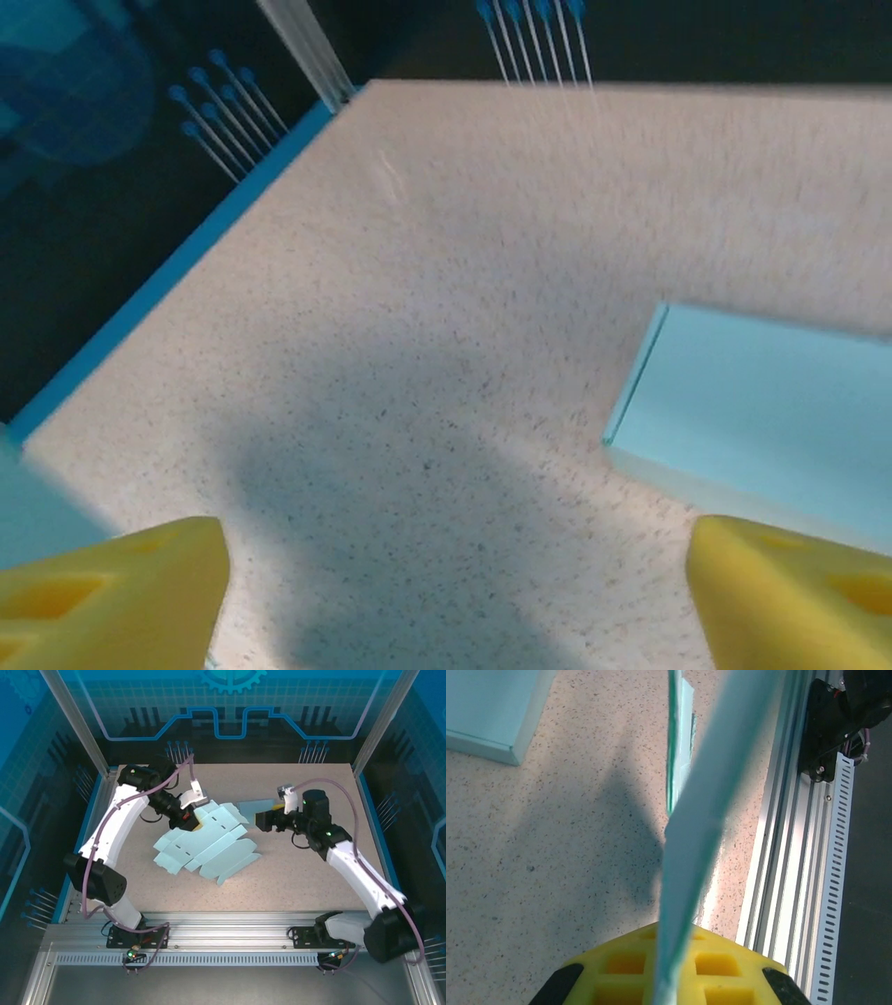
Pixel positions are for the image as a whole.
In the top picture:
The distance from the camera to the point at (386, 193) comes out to 605 millimeters.
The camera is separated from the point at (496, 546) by 337 millimeters.
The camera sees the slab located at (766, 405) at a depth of 280 millimeters.
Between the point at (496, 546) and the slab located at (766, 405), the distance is 174 millimeters.
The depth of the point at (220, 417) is 504 millimeters.
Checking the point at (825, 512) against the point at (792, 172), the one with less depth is the point at (825, 512).
